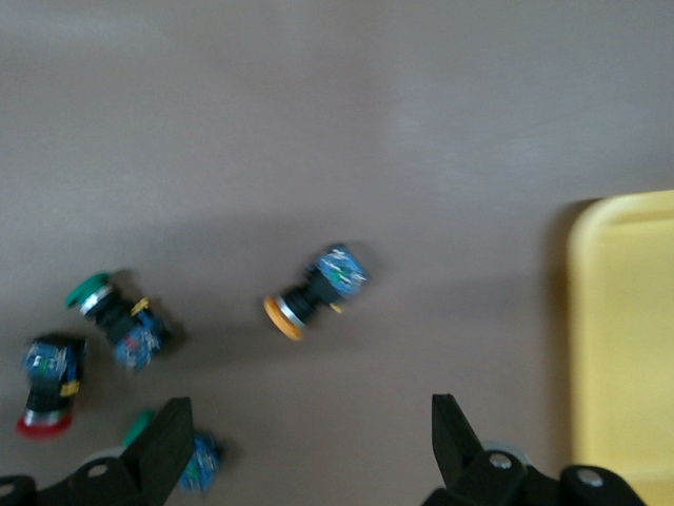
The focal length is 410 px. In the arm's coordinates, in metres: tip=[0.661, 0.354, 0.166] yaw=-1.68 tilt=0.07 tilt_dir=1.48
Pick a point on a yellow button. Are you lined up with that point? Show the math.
Yellow button: at (316, 287)
Where the gripper would land: (338, 305)
Error right in the picture ≈ -0.015 m
Error up in the picture ≈ 0.018 m
Picture right, in the arm's axes = (cos(yaw), sin(yaw)) = (cos(-1.68), sin(-1.68)) = (-0.109, -0.994)
Picture up, in the arm's axes = (-sin(yaw), cos(yaw)) = (0.994, -0.109)
Move = error right × picture right + error up × picture up = -0.015 × (-0.109, -0.994) + 0.018 × (0.994, -0.109) = (0.020, 0.013) m
Goal = tip + move = (0.661, 0.354) + (0.020, 0.013) = (0.681, 0.367) m
Length of the move = √(0.020² + 0.013²) = 0.024 m
Lined up (within 0.02 m)? 0.024 ≥ 0.02, so no
